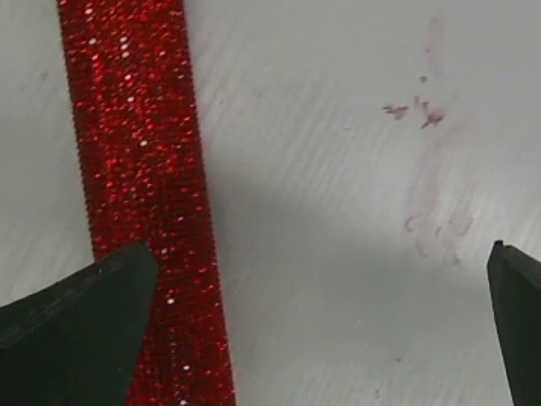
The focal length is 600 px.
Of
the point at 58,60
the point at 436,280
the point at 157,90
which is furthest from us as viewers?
the point at 436,280

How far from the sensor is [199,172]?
0.197 metres

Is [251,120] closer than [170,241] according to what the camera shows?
No

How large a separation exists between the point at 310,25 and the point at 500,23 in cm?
8.0

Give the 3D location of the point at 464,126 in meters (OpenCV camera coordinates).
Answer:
(0.080, -0.031, 0.236)

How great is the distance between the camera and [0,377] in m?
0.090

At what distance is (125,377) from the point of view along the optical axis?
0.137 meters

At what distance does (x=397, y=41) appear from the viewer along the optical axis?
231 millimetres

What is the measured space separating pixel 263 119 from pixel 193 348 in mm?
87

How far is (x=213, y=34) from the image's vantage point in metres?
0.223

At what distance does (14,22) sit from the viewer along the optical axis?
0.705ft

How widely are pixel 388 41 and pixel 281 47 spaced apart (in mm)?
43

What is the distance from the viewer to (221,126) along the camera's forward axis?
225 millimetres

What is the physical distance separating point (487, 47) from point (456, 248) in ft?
0.276

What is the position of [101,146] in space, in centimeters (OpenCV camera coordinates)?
(-5.0, -1.7, 18.5)

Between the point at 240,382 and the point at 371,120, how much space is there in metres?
0.113

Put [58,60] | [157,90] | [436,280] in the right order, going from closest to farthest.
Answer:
[157,90] < [58,60] < [436,280]

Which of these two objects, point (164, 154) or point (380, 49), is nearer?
point (164, 154)

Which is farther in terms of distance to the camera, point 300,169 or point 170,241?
point 300,169

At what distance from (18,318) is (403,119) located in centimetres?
16.9

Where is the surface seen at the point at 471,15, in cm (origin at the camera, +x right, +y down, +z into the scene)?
(8.2, -7.7, 23.4)

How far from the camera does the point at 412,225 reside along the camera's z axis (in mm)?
236

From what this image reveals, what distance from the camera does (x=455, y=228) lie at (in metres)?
0.238
